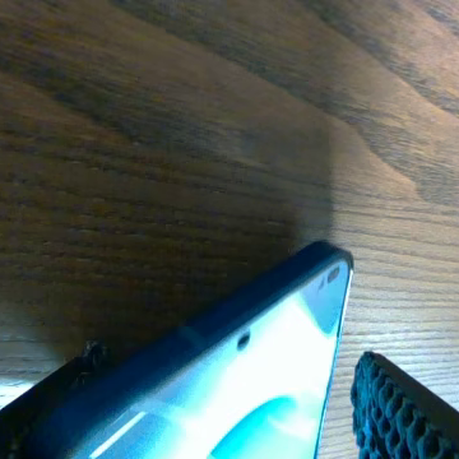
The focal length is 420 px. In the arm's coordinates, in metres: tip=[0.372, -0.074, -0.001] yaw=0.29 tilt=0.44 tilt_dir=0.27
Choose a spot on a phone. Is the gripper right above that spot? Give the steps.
Phone: at (219, 394)
Where the gripper would land: (226, 376)
Offset right in the picture ≈ -0.006 m
Offset up in the picture ≈ 0.008 m, ignoring height (the point only appears below the landing spot because of the viewpoint)
Picture right, in the arm's axes = (cos(yaw), sin(yaw)) = (cos(0.29), sin(0.29)) = (0.958, 0.286)
Picture up, in the arm's axes = (-sin(yaw), cos(yaw)) = (-0.286, 0.958)
Move = offset right × picture right + offset up × picture up = -0.006 × (0.958, 0.286) + 0.008 × (-0.286, 0.958) = (-0.008, 0.006) m
Target = tip + move = (0.372, -0.074) + (-0.008, 0.006) = (0.364, -0.068) m
Distance to move = √((-0.008)² + 0.006²) = 0.010 m
Lined up (within 0.02 m)? 0.010 < 0.02, so yes
